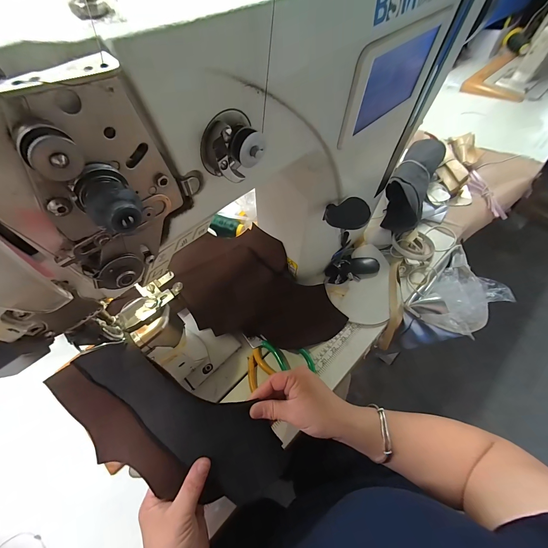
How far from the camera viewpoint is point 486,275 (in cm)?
167.6

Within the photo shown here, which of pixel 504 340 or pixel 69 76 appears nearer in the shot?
pixel 69 76

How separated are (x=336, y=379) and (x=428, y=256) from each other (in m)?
0.308

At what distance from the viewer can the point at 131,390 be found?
28.0cm

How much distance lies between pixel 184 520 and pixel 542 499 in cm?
31.8

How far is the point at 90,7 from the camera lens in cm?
10.2

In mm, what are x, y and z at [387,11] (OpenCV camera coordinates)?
(80, -185, 184)

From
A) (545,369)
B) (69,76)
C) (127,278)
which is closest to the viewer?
(69,76)

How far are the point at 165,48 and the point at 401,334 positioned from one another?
0.558 metres

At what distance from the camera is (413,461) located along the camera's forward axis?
0.309 metres

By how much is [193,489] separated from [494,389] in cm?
124.7

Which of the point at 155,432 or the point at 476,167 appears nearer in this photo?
the point at 155,432

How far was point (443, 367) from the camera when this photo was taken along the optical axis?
3.783 ft

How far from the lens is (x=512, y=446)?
0.299 meters

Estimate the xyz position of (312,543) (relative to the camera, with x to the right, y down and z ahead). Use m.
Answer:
(0.036, 0.250, 0.242)

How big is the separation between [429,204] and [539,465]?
46.3 centimetres

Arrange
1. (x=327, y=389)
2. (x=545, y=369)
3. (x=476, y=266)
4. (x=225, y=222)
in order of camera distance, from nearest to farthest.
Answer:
(x=327, y=389)
(x=225, y=222)
(x=545, y=369)
(x=476, y=266)

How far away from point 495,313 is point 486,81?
904 millimetres

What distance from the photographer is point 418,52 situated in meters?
0.248

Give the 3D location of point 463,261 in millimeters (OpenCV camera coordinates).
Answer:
(388, -25, 533)

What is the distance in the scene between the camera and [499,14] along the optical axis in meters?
0.984

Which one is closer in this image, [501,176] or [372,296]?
[372,296]

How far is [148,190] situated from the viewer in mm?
148
